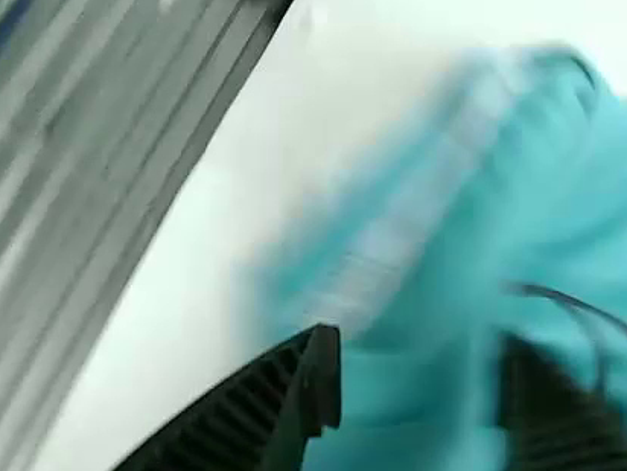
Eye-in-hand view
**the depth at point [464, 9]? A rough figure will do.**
It's roughly 37 cm from the lens.

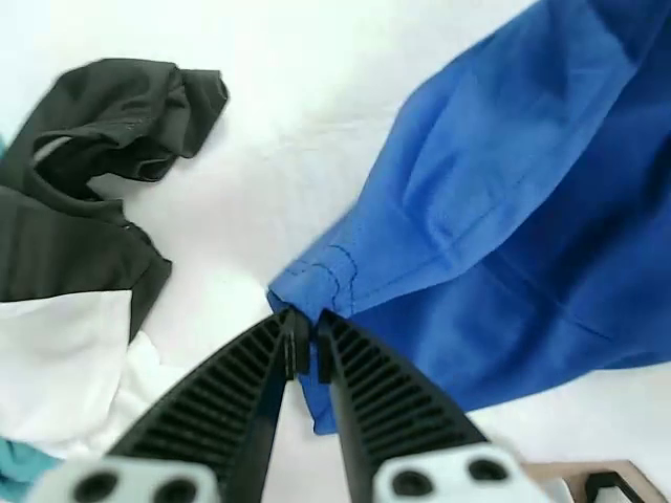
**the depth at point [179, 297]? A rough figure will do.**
It's roughly 30 cm from the lens.

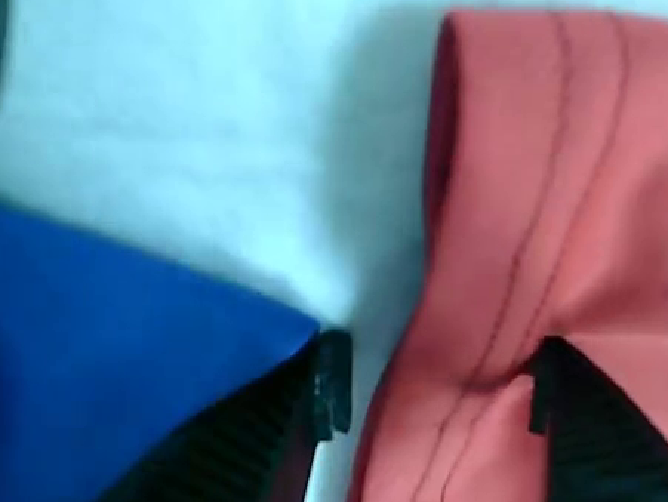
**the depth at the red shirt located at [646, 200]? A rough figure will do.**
It's roughly 10 cm from the lens.

